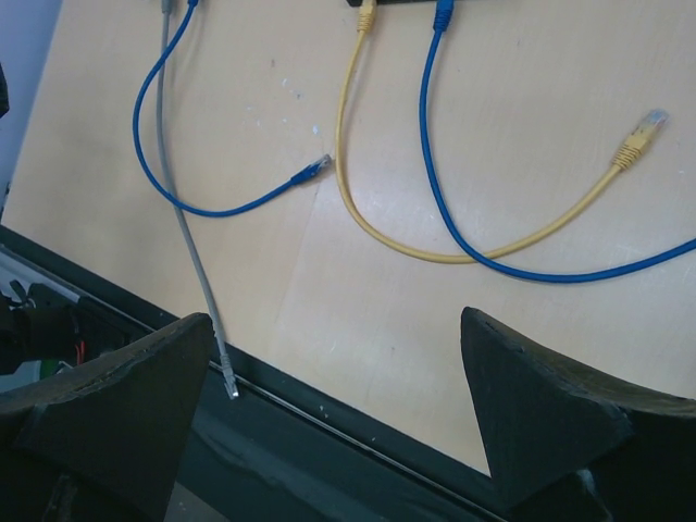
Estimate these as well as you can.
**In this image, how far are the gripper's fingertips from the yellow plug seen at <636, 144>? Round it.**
Distance from the fingertips to the yellow plug seen at <636, 144>: 0.27 m.

